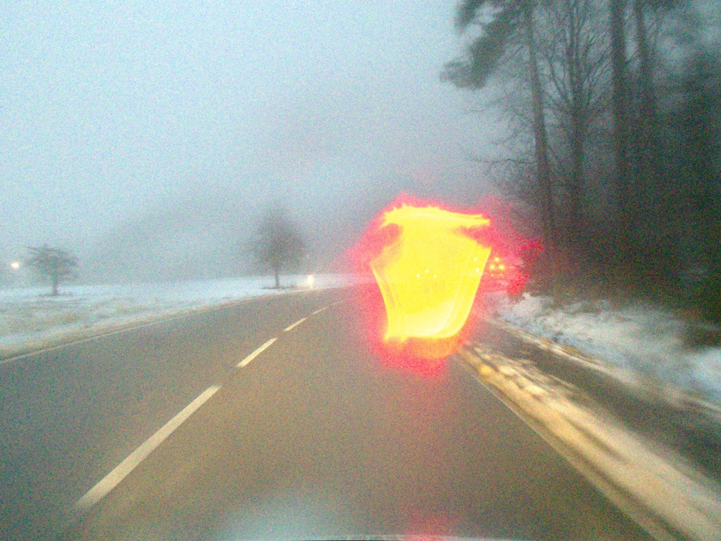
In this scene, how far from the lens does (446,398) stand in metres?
8.77

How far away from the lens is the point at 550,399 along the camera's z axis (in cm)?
827

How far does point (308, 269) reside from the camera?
48.1m

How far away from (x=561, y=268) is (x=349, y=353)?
2090 centimetres

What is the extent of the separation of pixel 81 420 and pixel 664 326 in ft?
38.5

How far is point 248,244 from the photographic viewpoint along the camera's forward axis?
59747mm

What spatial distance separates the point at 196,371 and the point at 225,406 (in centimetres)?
240

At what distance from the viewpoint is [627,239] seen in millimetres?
21780

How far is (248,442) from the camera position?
639 cm

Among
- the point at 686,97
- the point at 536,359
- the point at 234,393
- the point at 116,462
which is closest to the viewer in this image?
the point at 116,462

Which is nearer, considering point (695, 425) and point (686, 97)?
point (695, 425)

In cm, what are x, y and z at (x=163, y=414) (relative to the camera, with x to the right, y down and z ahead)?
(-196, 137, 722)

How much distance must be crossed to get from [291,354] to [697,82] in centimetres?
1105

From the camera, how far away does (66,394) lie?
7967 millimetres

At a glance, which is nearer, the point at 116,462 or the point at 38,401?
the point at 116,462

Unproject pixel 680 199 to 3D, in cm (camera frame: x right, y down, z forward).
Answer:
(660, -141, 1515)

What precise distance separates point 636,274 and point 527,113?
710 cm

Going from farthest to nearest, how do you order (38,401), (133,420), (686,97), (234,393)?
(686,97)
(234,393)
(38,401)
(133,420)

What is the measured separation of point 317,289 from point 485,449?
137 feet

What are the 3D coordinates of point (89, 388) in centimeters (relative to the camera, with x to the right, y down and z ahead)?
(-327, 135, 873)

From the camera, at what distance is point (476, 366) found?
38.9 feet

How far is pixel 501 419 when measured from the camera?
761 centimetres
